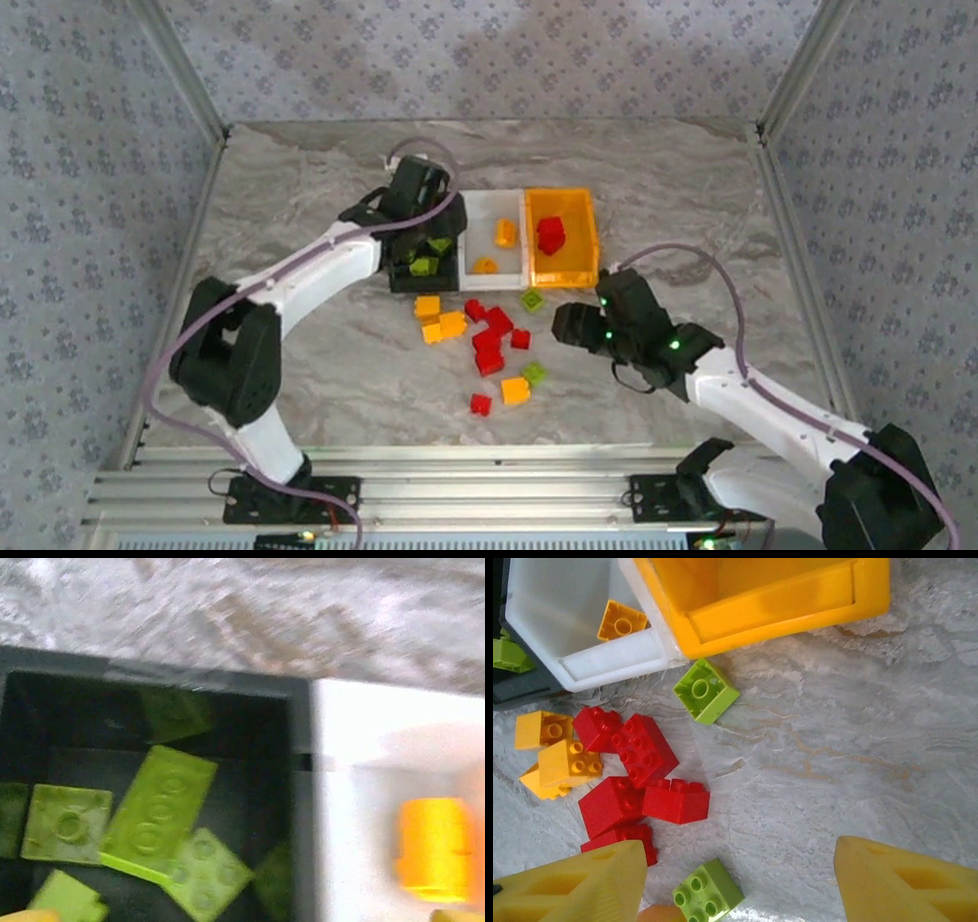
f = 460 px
I need to know if the black bin located at <92, 676> is closer than 40 cm to the camera. Write 1 for yes and 0 for no.
Answer: 1
Distance of the black bin located at <92, 676> relative to point <237, 687>?
Answer: Roughly 5.2 cm
I wonder if point <474, 634> is further away from the camera than point <10, 785>. Write 1 for yes and 0 for no.
Answer: 1
Depth reading at point <237, 687>?
Answer: Roughly 17.2 cm
Is distance camera to point <476, 760> smaller than 50 cm? Write 1 for yes and 0 for no.
Answer: 1
Which has the larger depth value, point <251, 657> or point <480, 560>?
Answer: Point <480, 560>
What's the distance to point <424, 871> from the camera position?
Answer: Roughly 21.7 cm
